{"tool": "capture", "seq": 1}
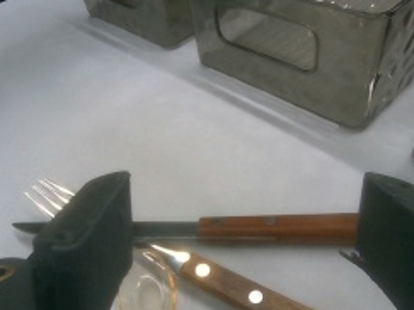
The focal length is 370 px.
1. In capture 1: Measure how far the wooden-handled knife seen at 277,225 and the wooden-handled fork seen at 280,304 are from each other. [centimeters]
3.9 centimeters
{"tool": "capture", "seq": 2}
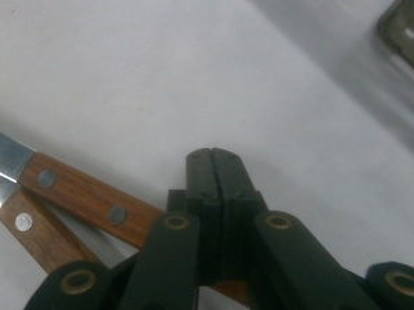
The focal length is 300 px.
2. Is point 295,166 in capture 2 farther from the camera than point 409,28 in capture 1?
no
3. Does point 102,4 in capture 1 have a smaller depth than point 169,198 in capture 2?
no
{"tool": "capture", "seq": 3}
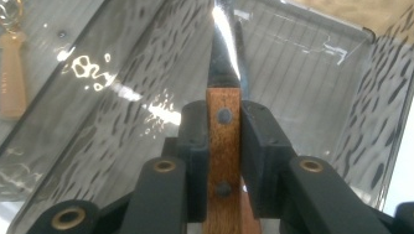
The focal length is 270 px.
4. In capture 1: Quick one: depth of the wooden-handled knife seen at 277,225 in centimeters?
17.9 centimeters
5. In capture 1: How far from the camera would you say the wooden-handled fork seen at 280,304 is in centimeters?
15.3 centimeters
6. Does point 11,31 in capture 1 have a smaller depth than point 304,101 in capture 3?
no
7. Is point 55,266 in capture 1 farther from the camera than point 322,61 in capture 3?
no
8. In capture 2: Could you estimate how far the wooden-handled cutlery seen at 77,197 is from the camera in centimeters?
8.6 centimeters
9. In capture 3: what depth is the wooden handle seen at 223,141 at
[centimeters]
8.9 centimeters
